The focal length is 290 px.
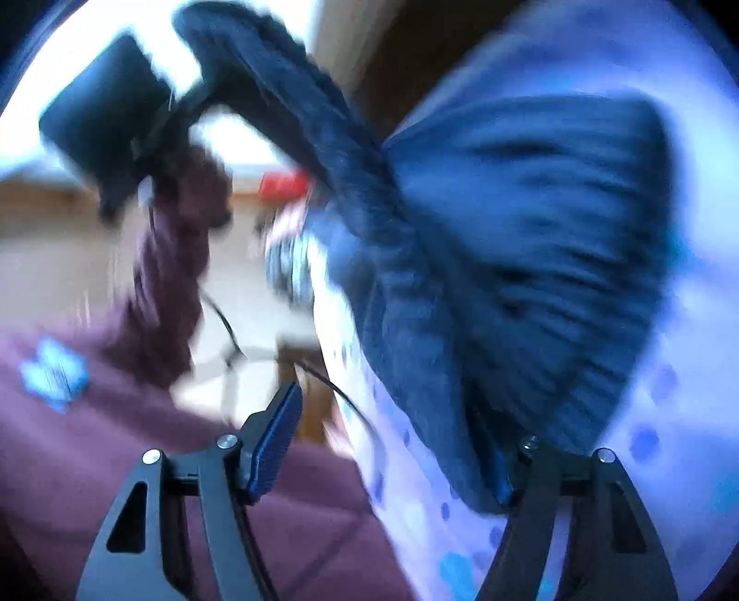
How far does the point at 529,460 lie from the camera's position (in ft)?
0.202

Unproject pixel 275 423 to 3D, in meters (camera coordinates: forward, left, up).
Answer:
(0.085, 0.032, -0.036)

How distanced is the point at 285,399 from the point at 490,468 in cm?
7.4

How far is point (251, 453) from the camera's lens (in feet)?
0.228

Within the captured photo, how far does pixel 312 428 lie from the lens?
2.371 meters

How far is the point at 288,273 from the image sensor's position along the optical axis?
3.699 feet

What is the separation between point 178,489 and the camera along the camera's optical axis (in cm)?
5.5

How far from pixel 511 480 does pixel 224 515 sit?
7.0cm

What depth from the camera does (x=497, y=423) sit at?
81 mm

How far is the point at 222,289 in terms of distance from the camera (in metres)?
2.114

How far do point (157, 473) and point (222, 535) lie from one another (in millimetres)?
31

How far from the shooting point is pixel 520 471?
61 millimetres

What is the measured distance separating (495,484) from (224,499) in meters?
0.070

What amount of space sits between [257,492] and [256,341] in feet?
7.831

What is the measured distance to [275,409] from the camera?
3.56 inches

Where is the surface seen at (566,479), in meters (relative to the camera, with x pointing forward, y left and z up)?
(0.052, -0.051, -0.044)

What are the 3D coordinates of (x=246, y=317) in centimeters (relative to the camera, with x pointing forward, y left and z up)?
(220.1, 103.2, -3.5)
